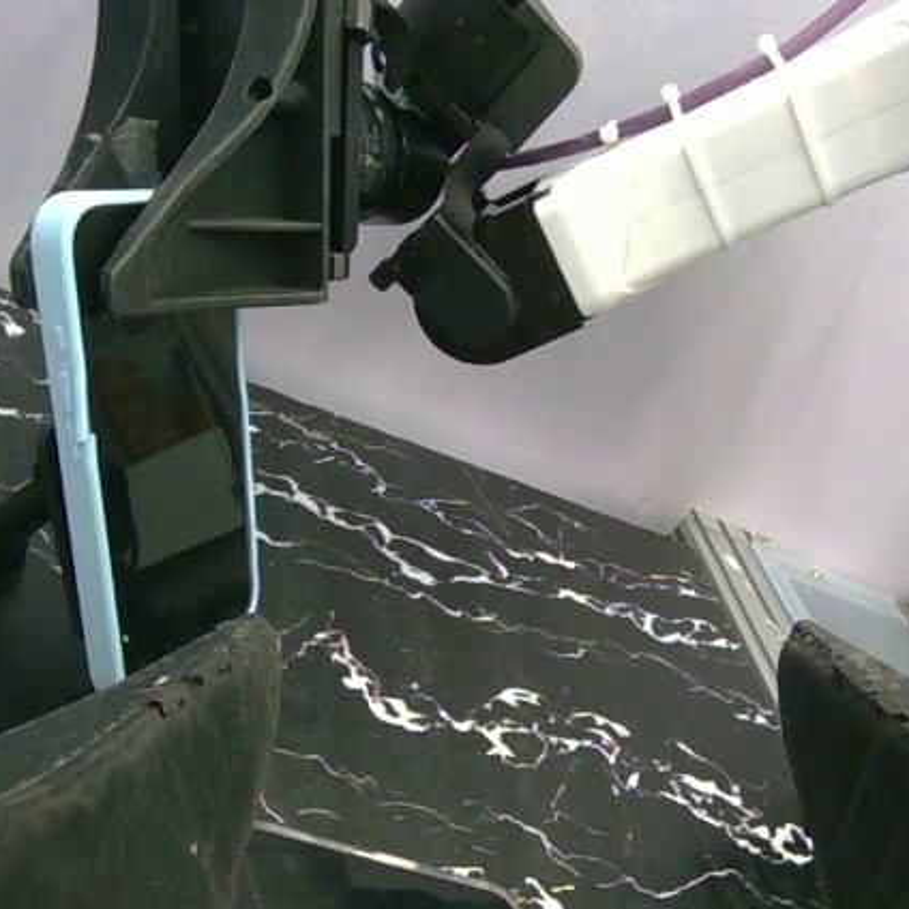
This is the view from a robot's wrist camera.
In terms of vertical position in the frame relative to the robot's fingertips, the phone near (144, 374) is further up.
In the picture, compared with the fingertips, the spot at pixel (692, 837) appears lower.
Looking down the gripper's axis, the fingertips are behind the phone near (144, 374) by 0.119 m.
